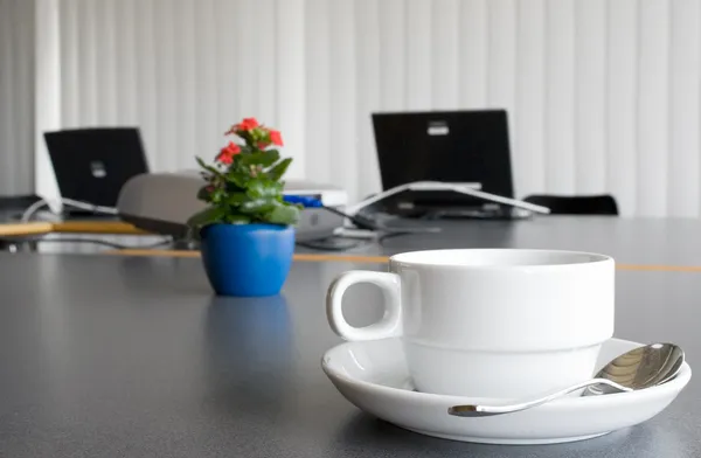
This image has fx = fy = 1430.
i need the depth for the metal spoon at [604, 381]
0.573 m
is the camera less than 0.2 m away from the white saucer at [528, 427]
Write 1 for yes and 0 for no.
0
